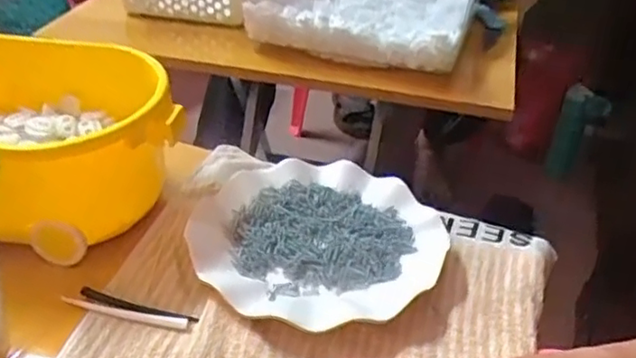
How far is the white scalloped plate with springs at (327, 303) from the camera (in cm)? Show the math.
Opposite edges: (185, 240), (450, 248)
Real size across the view ≈ 19.9 cm
Size in pixels = √((450 − 185)² + (248 − 240)²) = 265 px
Focal length ≈ 620 px
Depth = focal length × real size ÷ size in pixels = 620 × 19.9 ÷ 265 = 46.6 cm
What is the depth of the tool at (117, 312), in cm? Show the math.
Opposite edges: (61, 299), (189, 324)
Real size across the view ≈ 8.8 cm
Size in pixels = √((189 − 61)² + (324 − 299)²) = 130 px
Depth = focal length × real size ÷ size in pixels = 620 × 8.8 ÷ 130 = 42.0 cm
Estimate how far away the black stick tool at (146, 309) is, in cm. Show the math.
Opposite edges: (80, 289), (197, 322)
Real size across the view ≈ 8.3 cm
Size in pixels = √((197 − 80)² + (322 − 289)²) = 122 px
Depth = focal length × real size ÷ size in pixels = 620 × 8.3 ÷ 122 = 42.2 cm
